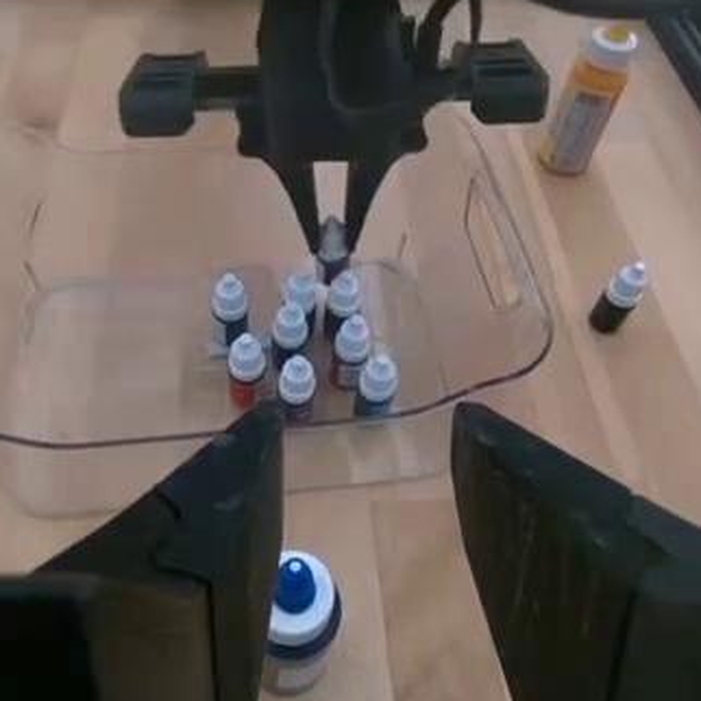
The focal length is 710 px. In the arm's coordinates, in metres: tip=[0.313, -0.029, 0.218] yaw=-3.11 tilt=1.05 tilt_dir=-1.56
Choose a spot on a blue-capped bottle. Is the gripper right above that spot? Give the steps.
Blue-capped bottle: pixel (297, 617)
Where the gripper would land: below the image
Error right in the image ≈ -0.005 m
Error up in the image ≈ 0.021 m
Image right, in the arm's axes = (cos(yaw), sin(yaw)) = (cos(-3.11), sin(-3.11)) = (-1.000, -0.032)
Image up, in the arm's axes = (-sin(yaw), cos(yaw)) = (0.032, -1.000)
Move = error right · image right + error up · image up = -0.005 · (-1.000, -0.032) + 0.021 · (0.032, -1.000) = (0.006, -0.021) m
Target = tip + move = (0.313, -0.029) + (0.006, -0.021) = (0.319, -0.050) m
Length of the move = √(0.006² + (-0.021)²) = 0.022 m
Lined up (within 0.02 m)? 0.022 ≥ 0.02, so no
